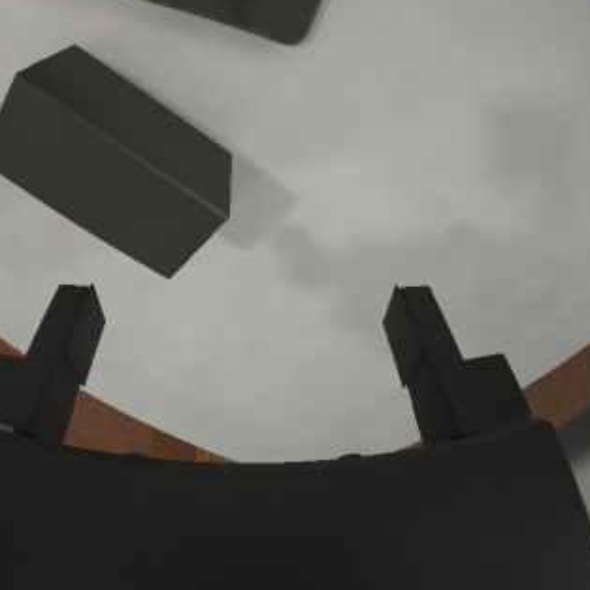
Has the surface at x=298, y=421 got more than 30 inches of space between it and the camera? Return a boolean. False
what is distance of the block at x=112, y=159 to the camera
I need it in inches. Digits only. 4.9
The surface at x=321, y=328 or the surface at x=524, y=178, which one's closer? surface at x=524, y=178
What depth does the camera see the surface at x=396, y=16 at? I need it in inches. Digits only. 5.9
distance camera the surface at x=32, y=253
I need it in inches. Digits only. 8.9
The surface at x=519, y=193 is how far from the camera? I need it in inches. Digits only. 9.4
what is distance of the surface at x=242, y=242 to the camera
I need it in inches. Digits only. 9.4
